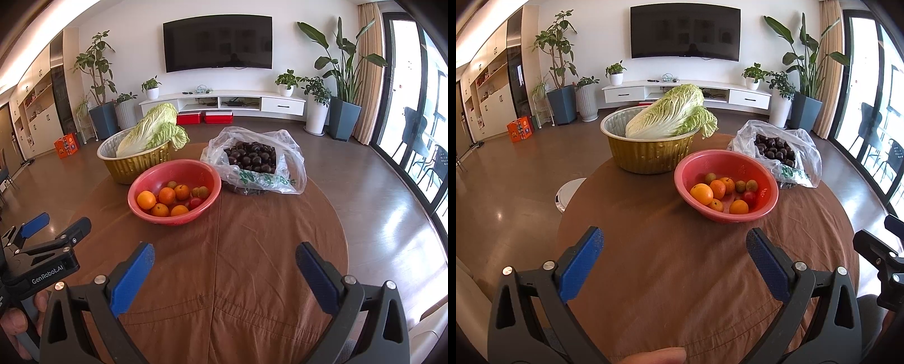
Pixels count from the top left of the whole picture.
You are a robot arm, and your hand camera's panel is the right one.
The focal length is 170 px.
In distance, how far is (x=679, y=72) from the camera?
75.26 inches

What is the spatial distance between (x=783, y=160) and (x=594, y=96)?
90.00 inches

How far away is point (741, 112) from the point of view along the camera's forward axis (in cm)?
218.4

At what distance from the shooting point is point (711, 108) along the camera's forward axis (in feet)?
7.406

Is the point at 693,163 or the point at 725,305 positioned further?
the point at 693,163

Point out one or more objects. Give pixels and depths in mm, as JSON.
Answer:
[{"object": "gold foil basin", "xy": [649, 153], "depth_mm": 350}, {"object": "napa cabbage", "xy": [669, 114], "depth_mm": 355}]

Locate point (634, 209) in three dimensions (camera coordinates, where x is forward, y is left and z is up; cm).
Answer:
(31.6, 7.5, -5.5)

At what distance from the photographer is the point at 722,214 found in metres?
0.237

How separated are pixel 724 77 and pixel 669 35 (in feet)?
2.924

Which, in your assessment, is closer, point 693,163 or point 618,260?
point 618,260

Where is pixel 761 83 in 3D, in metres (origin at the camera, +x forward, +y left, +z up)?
(1.774, -1.114, 1.239)

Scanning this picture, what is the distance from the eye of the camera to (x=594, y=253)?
9.3 centimetres

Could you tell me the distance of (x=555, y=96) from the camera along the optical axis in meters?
1.702

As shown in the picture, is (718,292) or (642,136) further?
(642,136)

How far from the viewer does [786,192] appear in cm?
35.2

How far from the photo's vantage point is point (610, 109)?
7.424ft

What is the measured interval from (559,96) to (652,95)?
1271 millimetres

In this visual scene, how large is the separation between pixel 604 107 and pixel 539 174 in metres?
1.406
